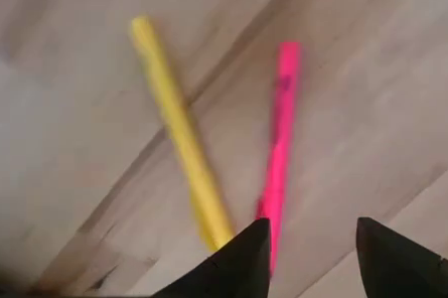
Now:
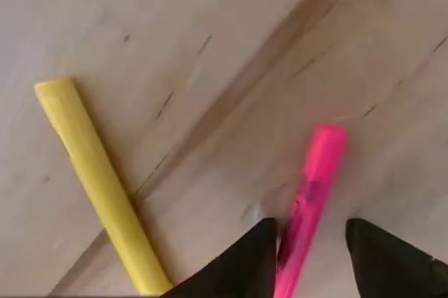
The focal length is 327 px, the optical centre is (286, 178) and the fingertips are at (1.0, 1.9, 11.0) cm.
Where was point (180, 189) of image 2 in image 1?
[216, 97]
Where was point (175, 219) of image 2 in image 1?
[212, 120]
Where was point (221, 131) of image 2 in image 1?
[243, 57]
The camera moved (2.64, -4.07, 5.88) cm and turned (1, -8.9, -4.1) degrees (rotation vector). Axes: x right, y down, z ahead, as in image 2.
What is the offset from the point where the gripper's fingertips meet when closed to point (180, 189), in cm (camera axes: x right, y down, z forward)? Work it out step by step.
In image 1: (216, 97)
Lens distortion: small
Without the rotation = (216, 97) rotated by (-1, 8.9, 4.1) degrees = (274, 102)
Parallax in x = 274 - 180 = 94 px
Pixels from centre = 274 - 286 = -12 px
Depth = (focal length · move right - pixels from centre · move ahead) / parallax = (327 · 2.64 - (-12) · 5.88) / 94 = (863.28 - (-70.56)) / 94 = 933.84 / 94 = 9.9 cm
Right of the camera = (x - centre x) · depth / focal length = (180 - 286) · 9.9 / 327 = -3.2 cm
Down from the camera = (y - centre y) · depth / focal length = (189 - 178) · 9.9 / 327 = 0.3 cm
From the fingertips = (right, down, depth) - fingertips = (-3.2, 0.3, 9.9) - (1.0, 1.9, 11.0) = (-4.2, -1.6, -1.1) cm
Would closing now pinch that exact spot? no
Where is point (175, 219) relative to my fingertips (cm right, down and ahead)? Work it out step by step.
In image 1: (212, 120)
Lens distortion: small
Without the rotation = (212, 120) rotated by (-1, 8.9, 4.1) degrees = (268, 124)
Parallax in y = 124 - 219 = -95 px
Pixels from centre = 124 - 178 = -54 px
Depth = (focal length · move down - pixels from centre · move ahead) / parallax = (327 · (-4.07) - (-54) · 5.88) / (-95) = (-1330.89 - (-317.52)) / (-95) = -1013.37 / (-95) = 10.7 cm
Right of the camera = (x - centre x) · depth / focal length = (175 - 286) · 10.7 / 327 = -3.6 cm
Down from the camera = (y - centre y) · depth / focal length = (219 - 178) · 10.7 / 327 = 1.3 cm
From the fingertips = (right, down, depth) - fingertips = (-3.6, 1.3, 10.7) - (1.0, 1.9, 11.0) = (-4.6, -0.6, -0.3) cm
Would closing now pinch that exact spot? maybe
